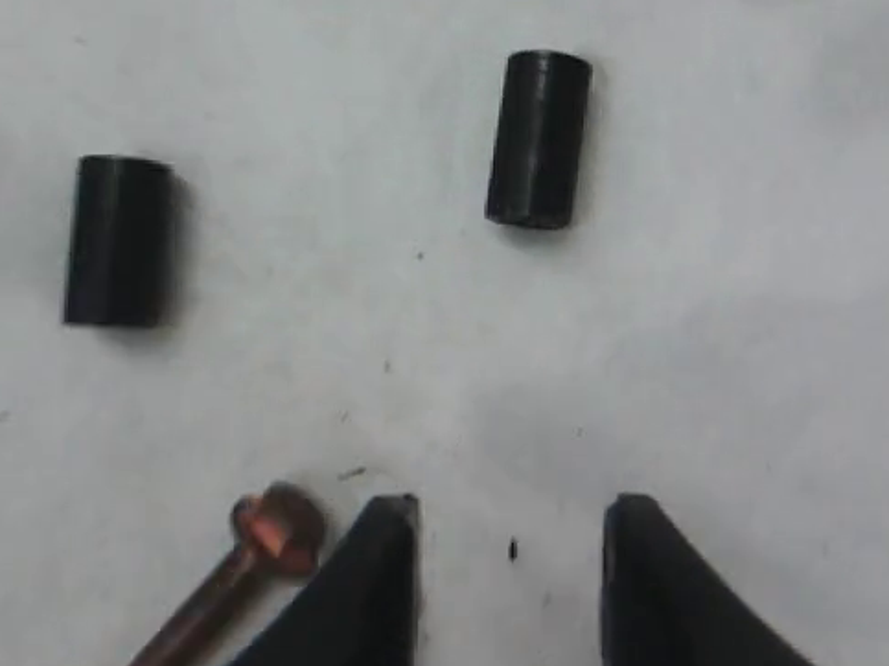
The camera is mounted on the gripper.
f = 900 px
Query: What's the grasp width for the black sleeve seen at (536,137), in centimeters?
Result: 1.8 centimeters
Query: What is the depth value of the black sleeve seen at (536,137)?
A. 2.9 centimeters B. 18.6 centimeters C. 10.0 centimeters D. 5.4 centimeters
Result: B
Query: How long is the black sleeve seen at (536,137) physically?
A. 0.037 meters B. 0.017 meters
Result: A
